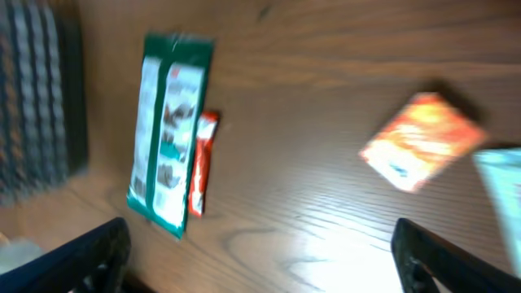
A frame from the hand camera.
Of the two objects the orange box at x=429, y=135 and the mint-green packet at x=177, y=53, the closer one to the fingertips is the orange box.
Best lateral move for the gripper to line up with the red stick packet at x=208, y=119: left.
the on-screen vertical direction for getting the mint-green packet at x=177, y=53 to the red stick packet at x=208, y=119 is down
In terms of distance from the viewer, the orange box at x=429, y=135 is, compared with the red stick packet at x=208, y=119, closer.
